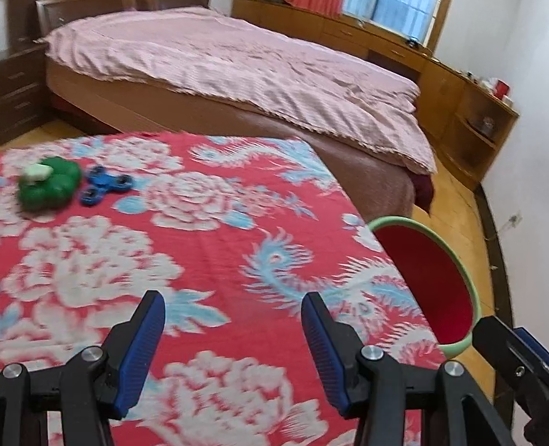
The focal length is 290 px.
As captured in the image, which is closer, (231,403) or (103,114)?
(231,403)

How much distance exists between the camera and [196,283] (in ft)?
0.865

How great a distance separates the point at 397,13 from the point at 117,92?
3271 millimetres

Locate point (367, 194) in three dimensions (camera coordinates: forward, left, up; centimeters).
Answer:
(82.1, -27.4, 8.3)

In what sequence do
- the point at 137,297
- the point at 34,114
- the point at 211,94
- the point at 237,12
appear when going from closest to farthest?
the point at 137,297
the point at 211,94
the point at 34,114
the point at 237,12

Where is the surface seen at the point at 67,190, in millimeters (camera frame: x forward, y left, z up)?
(275, 238, 38)

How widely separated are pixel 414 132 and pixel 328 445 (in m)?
0.896

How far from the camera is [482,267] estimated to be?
54.49 inches

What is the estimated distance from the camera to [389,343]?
26.5 centimetres

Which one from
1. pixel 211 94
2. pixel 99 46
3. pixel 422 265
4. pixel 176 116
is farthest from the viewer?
pixel 99 46

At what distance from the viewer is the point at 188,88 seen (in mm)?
887

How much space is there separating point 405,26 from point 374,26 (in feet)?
1.384

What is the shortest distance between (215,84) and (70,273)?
84.5cm

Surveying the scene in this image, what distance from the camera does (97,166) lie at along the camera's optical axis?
332 millimetres

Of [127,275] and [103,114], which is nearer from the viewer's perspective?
[127,275]

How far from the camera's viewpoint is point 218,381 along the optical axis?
0.203 m

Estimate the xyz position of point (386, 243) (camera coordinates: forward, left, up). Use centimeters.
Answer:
(47.6, -19.2, -3.4)

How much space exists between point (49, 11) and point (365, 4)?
322.2 centimetres

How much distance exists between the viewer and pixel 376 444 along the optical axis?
0.048m

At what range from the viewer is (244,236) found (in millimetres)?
323

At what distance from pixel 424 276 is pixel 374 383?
496 millimetres

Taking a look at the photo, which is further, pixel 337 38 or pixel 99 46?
pixel 337 38

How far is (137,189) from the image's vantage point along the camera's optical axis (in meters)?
0.333
